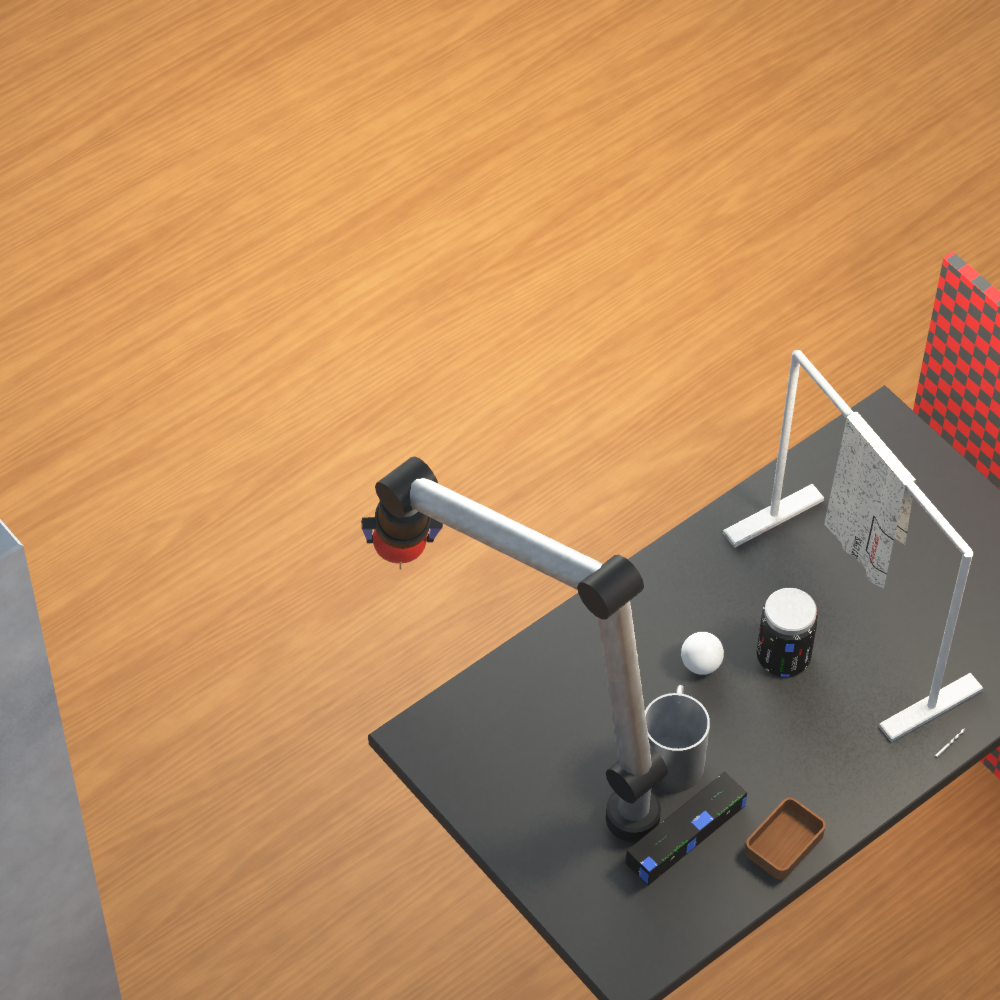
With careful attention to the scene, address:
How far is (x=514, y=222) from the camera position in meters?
5.880

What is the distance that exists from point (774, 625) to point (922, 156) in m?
2.053

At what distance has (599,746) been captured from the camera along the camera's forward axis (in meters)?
4.205

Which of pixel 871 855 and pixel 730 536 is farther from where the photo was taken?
pixel 871 855

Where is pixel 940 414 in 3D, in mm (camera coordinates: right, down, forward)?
(686, -133, 4680)

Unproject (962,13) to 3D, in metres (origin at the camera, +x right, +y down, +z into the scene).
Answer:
(0.956, -1.005, 6.214)

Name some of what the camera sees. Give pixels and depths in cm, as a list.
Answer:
- mug (678, 738): 420.9 cm
- box (686, 828): 408.7 cm

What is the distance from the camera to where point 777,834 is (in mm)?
4123

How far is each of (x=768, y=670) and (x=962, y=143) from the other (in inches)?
80.97

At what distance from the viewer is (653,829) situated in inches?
160.86

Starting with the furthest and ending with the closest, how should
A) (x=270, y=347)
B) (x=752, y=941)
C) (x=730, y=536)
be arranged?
(x=270, y=347) > (x=752, y=941) > (x=730, y=536)

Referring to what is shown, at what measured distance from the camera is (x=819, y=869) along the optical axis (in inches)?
161.26

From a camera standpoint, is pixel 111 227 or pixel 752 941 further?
pixel 111 227

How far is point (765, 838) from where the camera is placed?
4119 millimetres

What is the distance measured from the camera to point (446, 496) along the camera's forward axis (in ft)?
12.729

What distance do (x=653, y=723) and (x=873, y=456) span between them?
48.7cm

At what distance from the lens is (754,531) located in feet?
14.445

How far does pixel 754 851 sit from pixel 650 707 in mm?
241
